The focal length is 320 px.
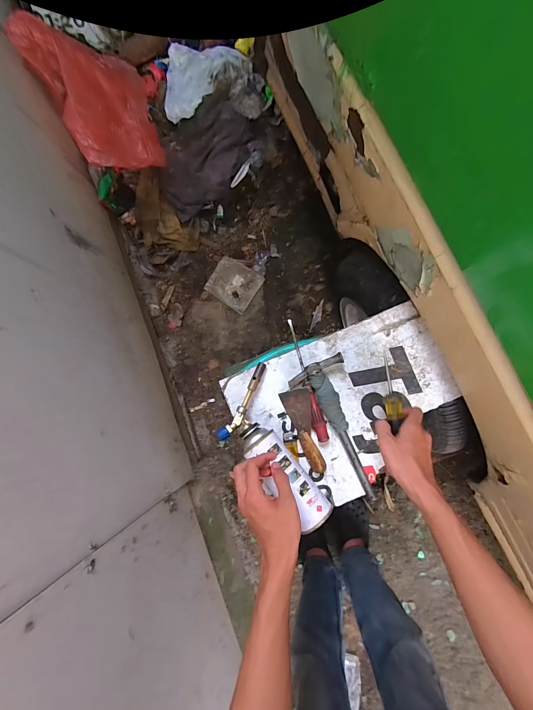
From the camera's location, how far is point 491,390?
0.41 meters

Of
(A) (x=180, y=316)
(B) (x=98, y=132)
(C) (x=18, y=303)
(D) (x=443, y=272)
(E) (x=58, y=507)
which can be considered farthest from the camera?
(A) (x=180, y=316)

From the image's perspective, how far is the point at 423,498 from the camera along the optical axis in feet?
1.35

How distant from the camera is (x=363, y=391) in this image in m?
0.58

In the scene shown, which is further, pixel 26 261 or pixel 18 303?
pixel 26 261

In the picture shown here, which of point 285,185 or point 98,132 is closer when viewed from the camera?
point 98,132

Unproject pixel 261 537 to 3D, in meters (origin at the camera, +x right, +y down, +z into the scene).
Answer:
(-0.006, 0.231, 0.396)

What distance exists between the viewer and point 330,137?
1.724ft

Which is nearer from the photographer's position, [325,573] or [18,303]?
[18,303]

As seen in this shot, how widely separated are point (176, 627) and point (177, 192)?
3.644ft

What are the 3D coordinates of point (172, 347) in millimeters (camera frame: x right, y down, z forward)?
(-312, -24, 1064)

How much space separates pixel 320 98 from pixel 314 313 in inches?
25.85

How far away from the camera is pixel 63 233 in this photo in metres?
0.72

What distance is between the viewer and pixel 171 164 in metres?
0.98

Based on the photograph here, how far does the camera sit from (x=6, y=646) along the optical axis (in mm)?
322

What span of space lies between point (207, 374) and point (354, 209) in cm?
68.4

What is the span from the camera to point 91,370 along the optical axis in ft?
2.13

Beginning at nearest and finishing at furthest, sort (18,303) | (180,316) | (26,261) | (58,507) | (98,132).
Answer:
(58,507) → (18,303) → (26,261) → (98,132) → (180,316)

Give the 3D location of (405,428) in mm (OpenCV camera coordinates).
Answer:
(207, 111, 475)

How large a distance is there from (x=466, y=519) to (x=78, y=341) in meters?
1.20

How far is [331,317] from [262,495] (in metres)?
0.79

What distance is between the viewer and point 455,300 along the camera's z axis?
1.290ft

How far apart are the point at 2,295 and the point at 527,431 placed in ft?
2.46
